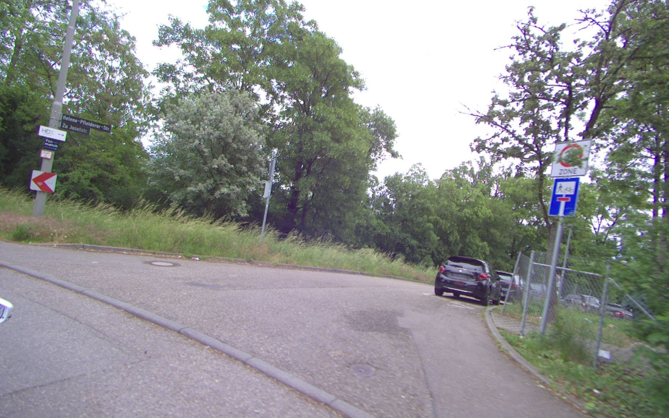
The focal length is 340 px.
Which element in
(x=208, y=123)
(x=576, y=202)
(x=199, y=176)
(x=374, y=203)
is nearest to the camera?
(x=576, y=202)

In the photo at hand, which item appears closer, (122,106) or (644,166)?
(644,166)

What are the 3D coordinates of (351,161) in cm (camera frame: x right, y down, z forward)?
(84, -307, 1931)

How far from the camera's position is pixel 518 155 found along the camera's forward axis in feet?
31.6

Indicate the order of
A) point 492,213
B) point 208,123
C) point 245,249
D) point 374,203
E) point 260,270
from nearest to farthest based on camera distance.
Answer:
point 260,270 < point 245,249 < point 208,123 < point 374,203 < point 492,213

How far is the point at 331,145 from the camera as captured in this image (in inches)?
706

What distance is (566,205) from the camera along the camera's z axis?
5612 millimetres

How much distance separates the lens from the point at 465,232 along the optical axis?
39931 millimetres

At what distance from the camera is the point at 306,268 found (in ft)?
39.8

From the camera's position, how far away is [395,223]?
4145 cm

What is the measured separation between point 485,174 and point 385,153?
22444 mm

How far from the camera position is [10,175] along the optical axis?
15993mm

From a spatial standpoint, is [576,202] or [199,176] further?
[199,176]

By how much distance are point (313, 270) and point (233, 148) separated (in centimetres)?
670

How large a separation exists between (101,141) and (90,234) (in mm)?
16917

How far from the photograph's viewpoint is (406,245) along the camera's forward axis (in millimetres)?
33374

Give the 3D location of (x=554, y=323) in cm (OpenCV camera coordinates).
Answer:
(540, 251, 851)

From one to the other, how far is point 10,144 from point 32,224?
11023 mm

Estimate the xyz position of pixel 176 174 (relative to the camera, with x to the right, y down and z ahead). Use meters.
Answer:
(-6.52, -1.72, 14.04)

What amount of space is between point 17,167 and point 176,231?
12.1 m

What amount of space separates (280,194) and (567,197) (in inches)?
666

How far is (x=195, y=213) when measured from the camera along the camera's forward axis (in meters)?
21.1

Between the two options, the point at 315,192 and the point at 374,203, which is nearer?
the point at 315,192
